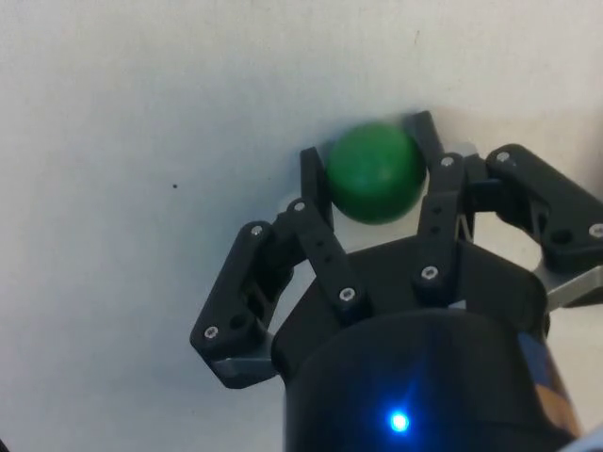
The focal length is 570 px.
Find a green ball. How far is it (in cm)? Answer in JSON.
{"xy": [376, 173], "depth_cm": 23.1}
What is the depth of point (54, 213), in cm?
29.5
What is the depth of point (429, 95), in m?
0.25
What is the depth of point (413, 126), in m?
0.25
